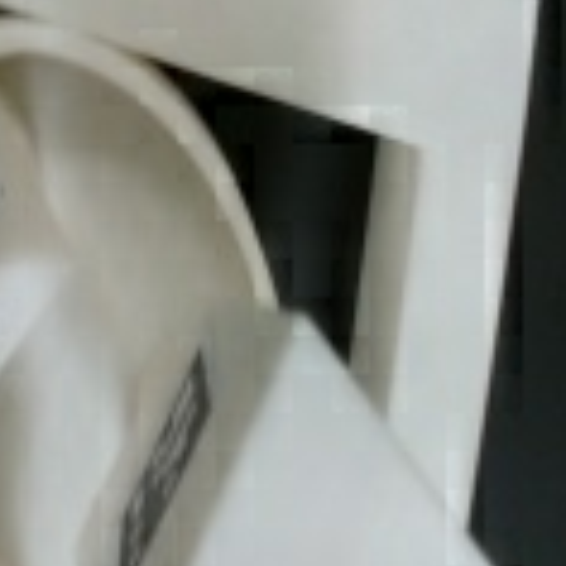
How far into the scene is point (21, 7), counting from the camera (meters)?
about 0.128 meters
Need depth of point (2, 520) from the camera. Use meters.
about 0.160 meters
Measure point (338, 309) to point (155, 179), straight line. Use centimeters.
about 4.6 centimeters
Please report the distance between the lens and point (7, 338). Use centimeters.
about 13.0 centimeters
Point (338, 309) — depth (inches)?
about 6.9 inches
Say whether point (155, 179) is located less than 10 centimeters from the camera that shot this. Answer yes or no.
no
